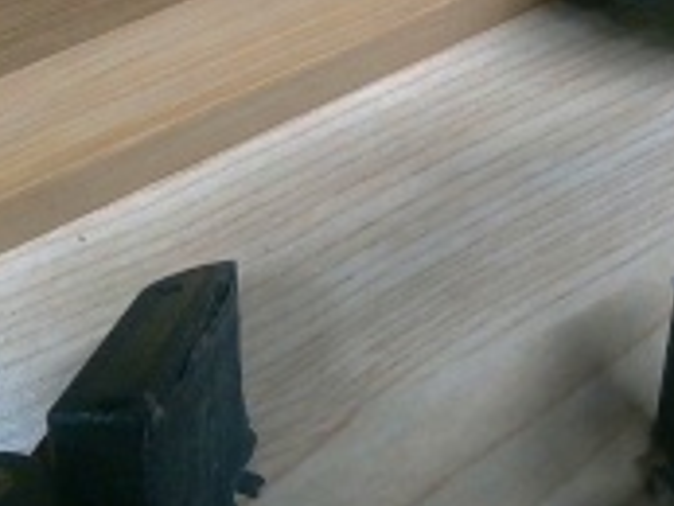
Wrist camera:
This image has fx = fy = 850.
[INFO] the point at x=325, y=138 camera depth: 12.9 centimetres
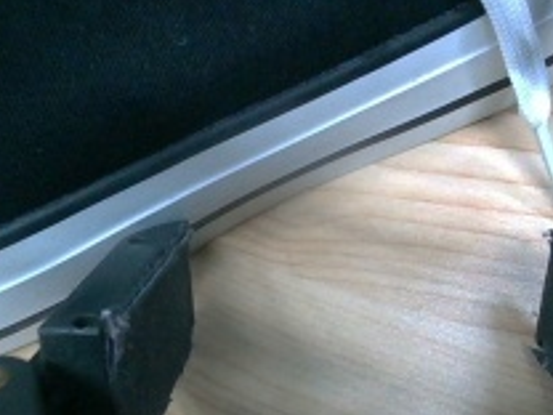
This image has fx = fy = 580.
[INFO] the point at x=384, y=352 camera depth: 10.3 centimetres
